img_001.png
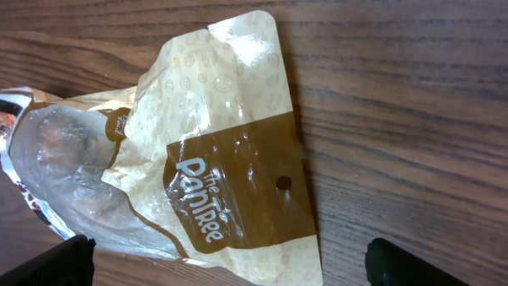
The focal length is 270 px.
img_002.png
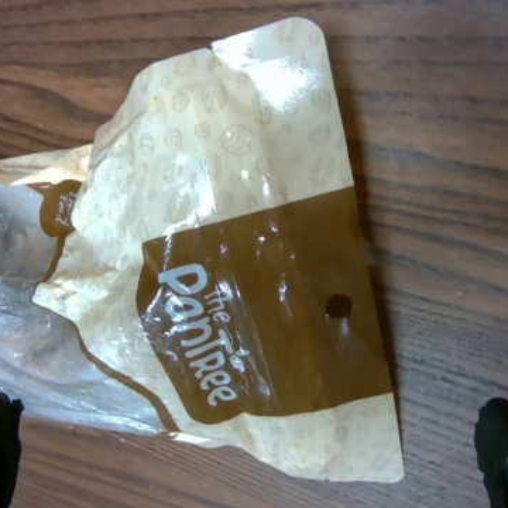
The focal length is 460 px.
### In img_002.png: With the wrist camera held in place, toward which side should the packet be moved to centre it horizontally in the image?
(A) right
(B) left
(A) right

